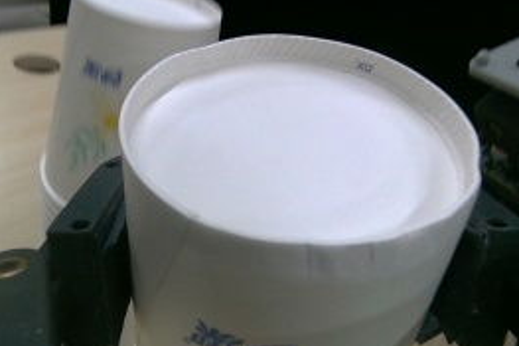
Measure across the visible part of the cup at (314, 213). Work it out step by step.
Physical size ~ 5.1 cm
Endpoints: (127, 213), (468, 213)
Size in pixels = 468 - 127 = 341 px
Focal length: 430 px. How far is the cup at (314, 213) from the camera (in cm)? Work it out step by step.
Depth = focal length * physical size / size in pixels = 430 * 5.1 / 341 = 6.4 cm
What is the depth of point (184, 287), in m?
0.063
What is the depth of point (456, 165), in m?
0.069
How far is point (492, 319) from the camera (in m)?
0.075
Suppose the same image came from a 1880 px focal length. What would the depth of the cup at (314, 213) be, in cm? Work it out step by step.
Depth = focal length * physical size / size in pixels = 1880 * 5.1 / 341 = 28.1 cm
